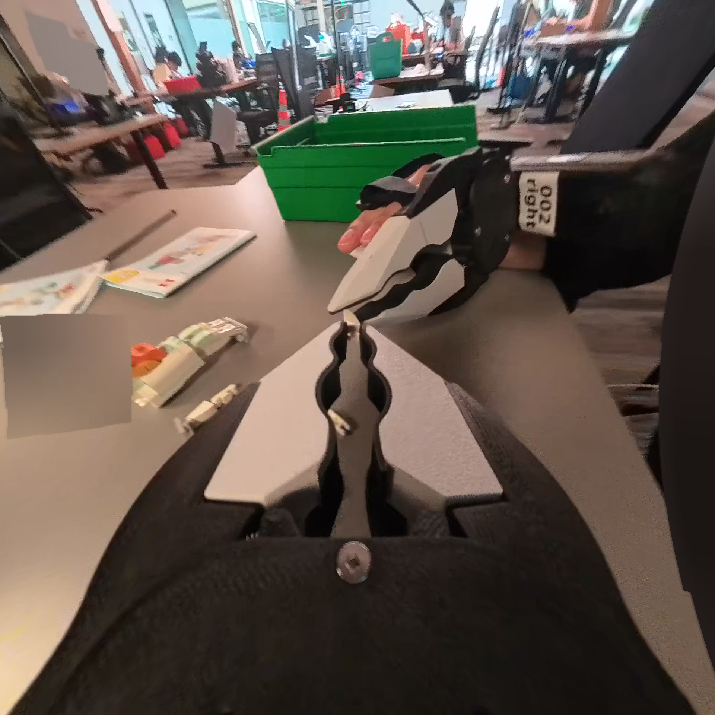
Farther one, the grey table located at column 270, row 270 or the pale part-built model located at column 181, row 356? The grey table
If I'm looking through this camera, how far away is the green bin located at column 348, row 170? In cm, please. 39.6 cm
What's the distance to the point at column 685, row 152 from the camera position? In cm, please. 13.8 cm
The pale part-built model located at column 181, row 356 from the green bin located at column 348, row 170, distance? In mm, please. 319 mm
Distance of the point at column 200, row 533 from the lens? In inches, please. 2.3 in
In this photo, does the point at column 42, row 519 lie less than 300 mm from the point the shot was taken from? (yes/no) Yes
